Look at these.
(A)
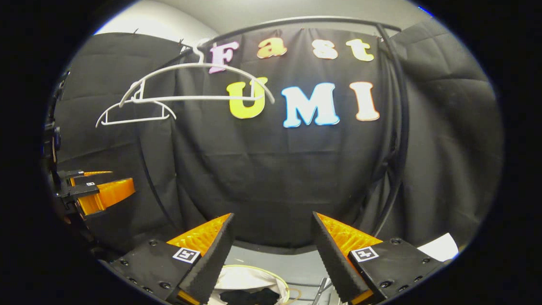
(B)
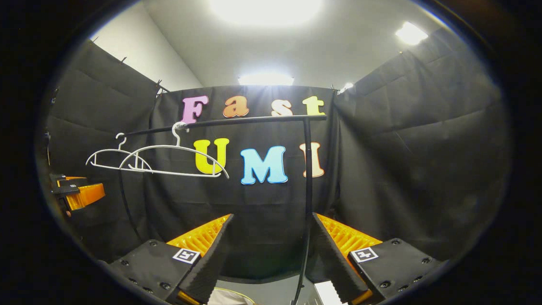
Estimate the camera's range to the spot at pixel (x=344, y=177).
Looks like 1011 mm.
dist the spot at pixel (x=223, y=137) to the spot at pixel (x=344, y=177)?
About 999 mm, straight-line.
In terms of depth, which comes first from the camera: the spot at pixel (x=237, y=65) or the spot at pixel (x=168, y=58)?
The spot at pixel (x=168, y=58), it seems.
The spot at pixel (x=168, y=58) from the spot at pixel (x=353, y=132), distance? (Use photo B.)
About 2974 mm.
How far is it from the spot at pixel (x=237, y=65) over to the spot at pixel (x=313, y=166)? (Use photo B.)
Approximately 2533 mm.
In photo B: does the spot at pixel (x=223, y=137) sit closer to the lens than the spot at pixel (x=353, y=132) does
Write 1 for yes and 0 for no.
0
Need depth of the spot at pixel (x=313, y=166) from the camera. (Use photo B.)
Depth: 1126 mm.
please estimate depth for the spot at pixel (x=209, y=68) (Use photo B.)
The spot at pixel (x=209, y=68) sits about 2428 mm away.
